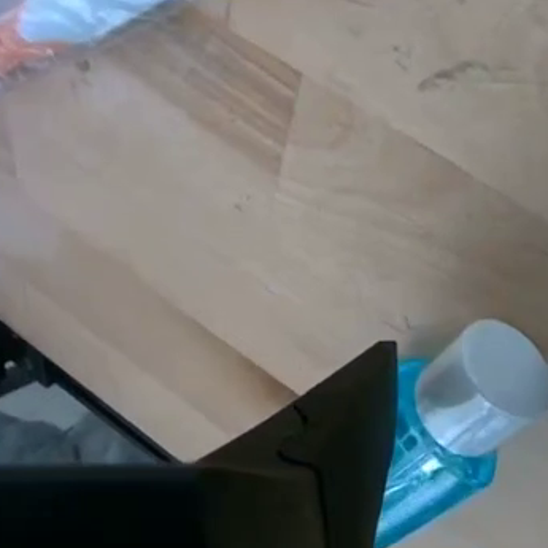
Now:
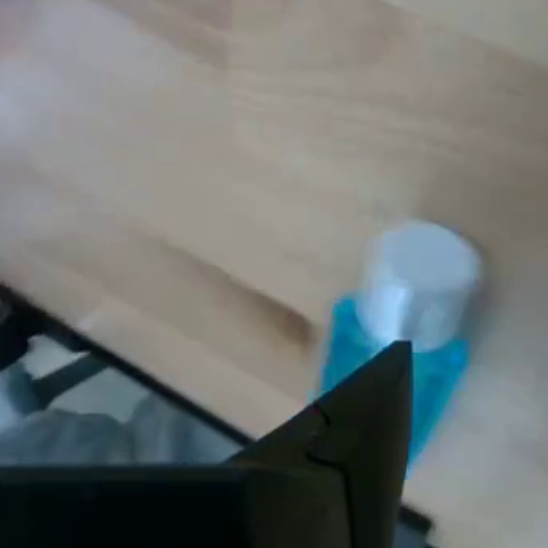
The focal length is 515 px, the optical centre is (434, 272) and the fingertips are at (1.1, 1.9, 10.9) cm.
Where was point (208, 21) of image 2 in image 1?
[268, 135]
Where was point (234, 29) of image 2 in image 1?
[290, 147]
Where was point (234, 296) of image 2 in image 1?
[236, 369]
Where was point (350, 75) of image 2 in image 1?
[396, 208]
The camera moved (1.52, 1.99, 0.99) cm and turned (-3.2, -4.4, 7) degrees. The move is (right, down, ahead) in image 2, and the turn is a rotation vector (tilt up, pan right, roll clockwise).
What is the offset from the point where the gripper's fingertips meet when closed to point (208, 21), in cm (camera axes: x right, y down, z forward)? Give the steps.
In image 1: (268, 135)
Lens distortion: small
Without the rotation = (268, 135) rotated by (3.2, 4.4, -7) degrees = (291, 126)
Parallax in y = 126 − 21 = 105 px
Pixels from centre = 126 − 272 = -146 px
Depth = (focal length × move down − pixels from centre × move ahead) ÷ parallax = (515 × 1.99 − (-146) × 0.99) ÷ 105 = (1024.85 − (-144.54)) ÷ 105 = 1169.39 ÷ 105 = 11.1 cm
Right of the camera = (x − centre x) × depth ÷ focal length = (208 − 434) × 11.1 ÷ 515 = -4.9 cm
Down from the camera = (y − centre y) × depth ÷ focal length = (21 − 272) × 11.1 ÷ 515 = -5.4 cm
From the fingertips = (right, down, depth) − fingertips = (-4.9, -5.4, 11.1) − (1.1, 1.9, 10.9) = (-6.0, -7.3, 0.2) cm
Would closing now pinch that exact spot? no
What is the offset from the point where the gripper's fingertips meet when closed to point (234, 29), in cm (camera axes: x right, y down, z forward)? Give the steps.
In image 1: (290, 147)
Lens distortion: small
Without the rotation = (290, 147) rotated by (3.2, 4.4, -7) degrees = (314, 135)
Parallax in y = 135 − 29 = 106 px
Pixels from centre = 135 − 272 = -137 px
Depth = (focal length × move down − pixels from centre × move ahead) ÷ parallax = (515 × 1.99 − (-137) × 0.99) ÷ 106 = (1024.85 − (-135.63)) ÷ 106 = 1160.48 ÷ 106 = 10.9 cm
Right of the camera = (x − centre x) × depth ÷ focal length = (234 − 434) × 10.9 ÷ 515 = -4.2 cm
Down from the camera = (y − centre y) × depth ÷ focal length = (29 − 272) × 10.9 ÷ 515 = -5.1 cm
From the fingertips = (right, down, depth) − fingertips = (-4.2, -5.1, 10.9) − (1.1, 1.9, 10.9) = (-5.3, -7.0, 0.0) cm
Would closing now pinch that exact spot? no
